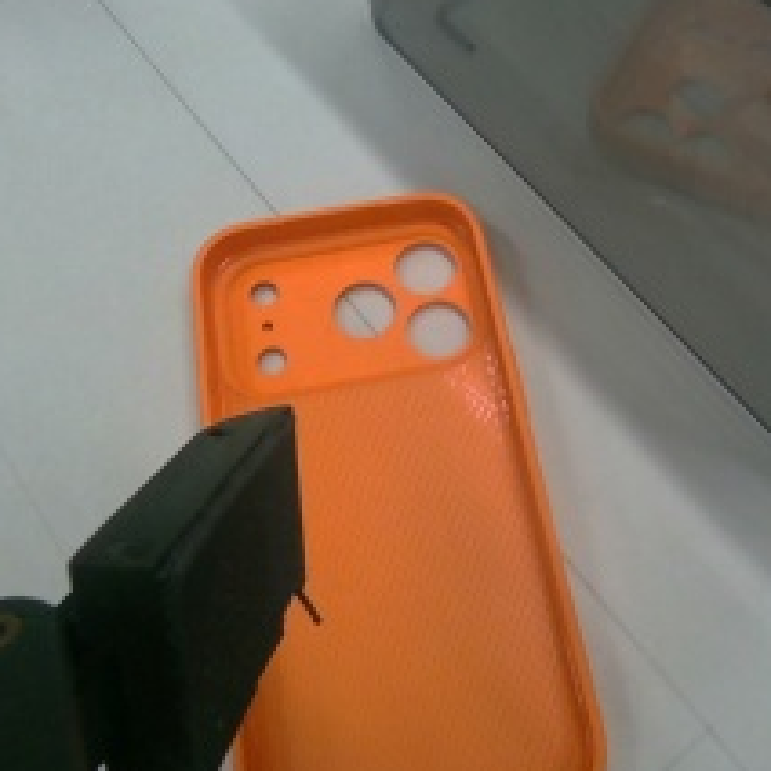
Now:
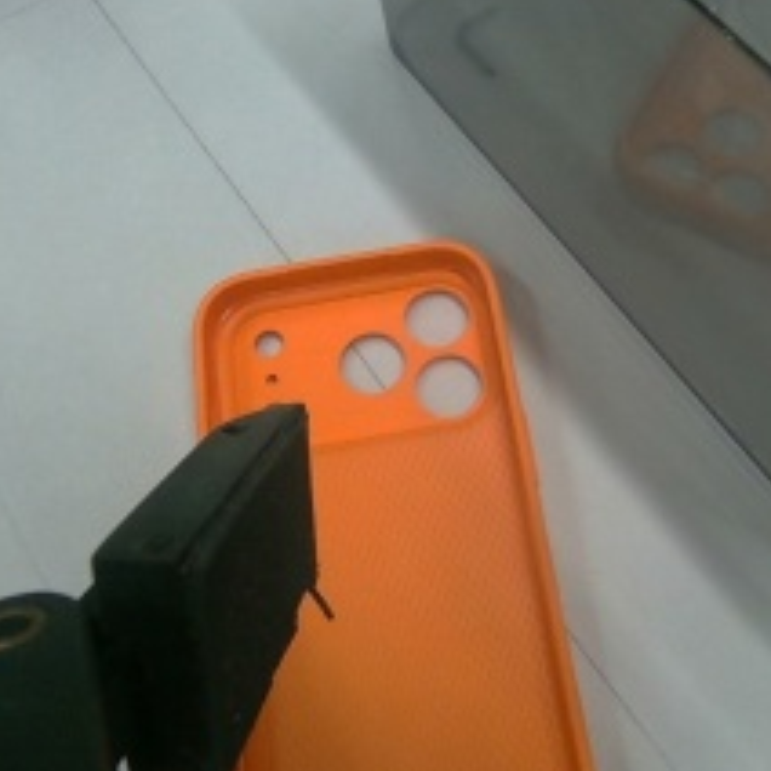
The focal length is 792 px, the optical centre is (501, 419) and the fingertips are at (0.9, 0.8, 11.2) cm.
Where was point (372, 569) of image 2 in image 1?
[368, 502]
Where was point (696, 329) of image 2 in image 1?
[673, 265]
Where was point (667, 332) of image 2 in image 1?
[645, 275]
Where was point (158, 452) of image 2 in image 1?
[157, 398]
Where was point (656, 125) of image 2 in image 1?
[628, 92]
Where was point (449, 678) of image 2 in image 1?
[446, 606]
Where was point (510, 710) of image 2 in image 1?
[510, 644]
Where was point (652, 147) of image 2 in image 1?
[625, 112]
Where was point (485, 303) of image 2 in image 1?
[473, 254]
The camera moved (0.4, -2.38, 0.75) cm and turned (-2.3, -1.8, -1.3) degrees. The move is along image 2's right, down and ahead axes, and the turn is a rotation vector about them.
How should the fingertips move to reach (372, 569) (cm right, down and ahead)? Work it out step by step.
Same point in image 1: (368, 502)
Lens distortion: small
Corrected for the turn = (368, 502) rotated by (2.3, 1.8, 1.3) degrees = (392, 467)
Shift in y = 467 - 569 = -102 px
Pixels from centre = 467 - 419 = 48 px
Depth = (focal length · move down - pixels from centre · move ahead) / shift = (792 · (-2.38) - 48 · 0.75) / (-102) = (-1884.96 - 36) / (-102) = -1920.96 / (-102) = 18.8 cm
Right of the camera = (x - centre x) · depth / focal length = (372 - 501) · 18.8 / 792 = -3.1 cm
Down from the camera = (y - centre y) · depth / focal length = (569 - 419) · 18.8 / 792 = 3.6 cm
Offset = (right, down, depth) - fingertips = (-3.1, 3.6, 18.8) - (0.9, 0.8, 11.2) = (-4.0, 2.8, 7.6) cm
Between the fingers? no
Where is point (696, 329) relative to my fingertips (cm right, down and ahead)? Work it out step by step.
Same point in image 1: (673, 265)
Lens distortion: small
Corrected for the turn = (673, 265) rotated by (2.3, 1.8, 1.3) degrees = (705, 235)
Shift in y = 235 - 329 = -94 px
Pixels from centre = 235 - 419 = -184 px
Depth = (focal length · move down - pixels from centre · move ahead) / shift = (792 · (-2.38) - (-184) · 0.75) / (-94) = (-1884.96 - (-138)) / (-94) = -1746.96 / (-94) = 18.6 cm
Right of the camera = (x - centre x) · depth / focal length = (696 - 501) · 18.6 / 792 = 4.6 cm
Down from the camera = (y - centre y) · depth / focal length = (329 - 419) · 18.6 / 792 = -2.1 cm
Offset = (right, down, depth) - fingertips = (4.6, -2.1, 18.6) - (0.9, 0.8, 11.2) = (3.7, -2.9, 7.4) cm
Between the fingers? no
